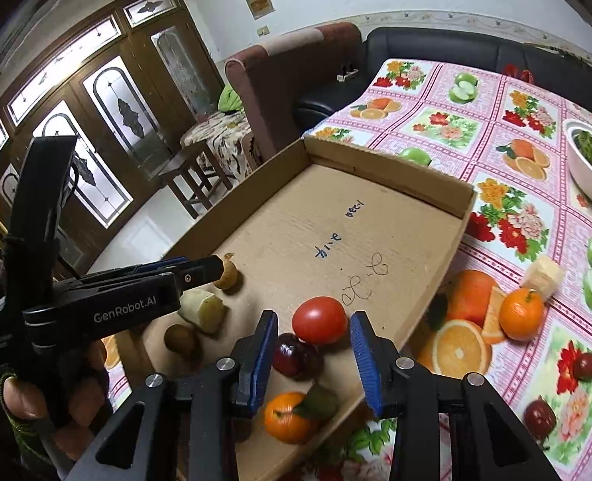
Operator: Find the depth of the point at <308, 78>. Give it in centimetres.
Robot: 120.1cm
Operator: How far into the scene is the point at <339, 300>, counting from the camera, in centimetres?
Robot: 17.6cm
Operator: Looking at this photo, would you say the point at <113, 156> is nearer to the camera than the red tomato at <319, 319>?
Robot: Nope
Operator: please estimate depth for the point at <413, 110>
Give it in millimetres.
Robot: 321mm
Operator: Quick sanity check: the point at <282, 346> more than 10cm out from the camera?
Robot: Yep
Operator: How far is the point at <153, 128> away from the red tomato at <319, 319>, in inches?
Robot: 122.7in
